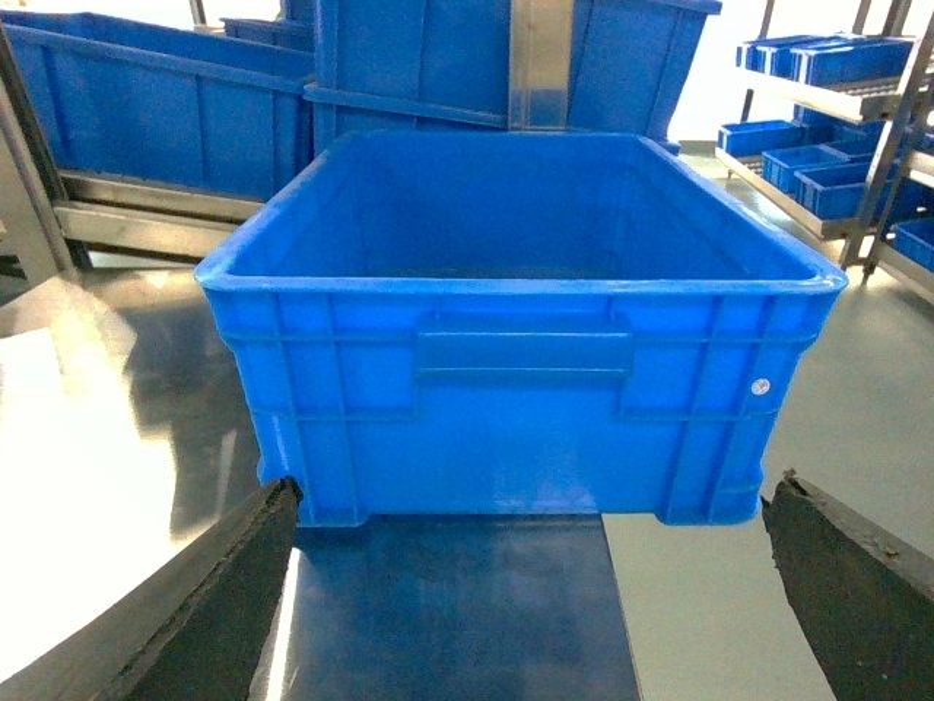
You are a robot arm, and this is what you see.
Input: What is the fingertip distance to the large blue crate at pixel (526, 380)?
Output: It measures 8.3 in.
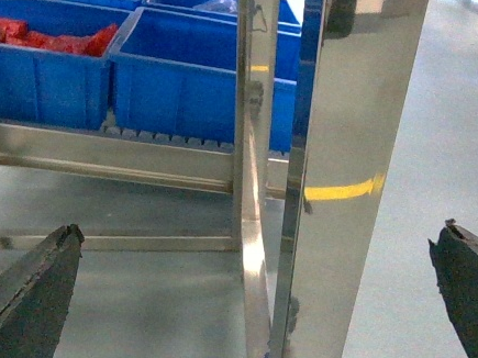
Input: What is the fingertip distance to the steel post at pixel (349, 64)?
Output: It measures 3.6 in.
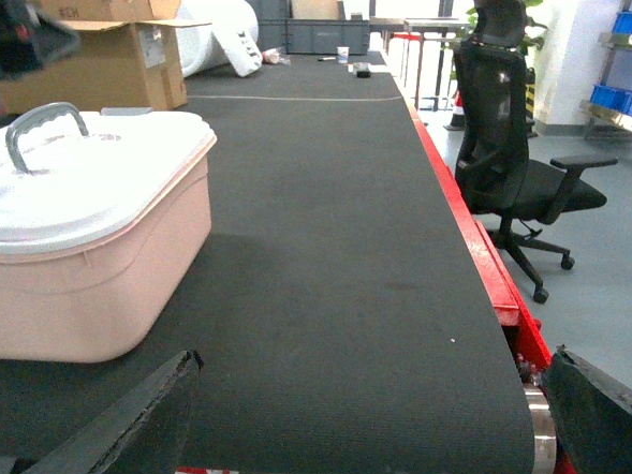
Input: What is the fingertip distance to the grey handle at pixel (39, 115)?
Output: It measures 17.3 in.
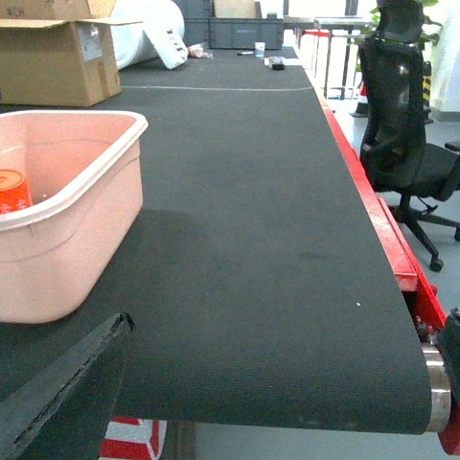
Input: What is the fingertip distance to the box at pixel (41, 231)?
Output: It measures 11.6 in.
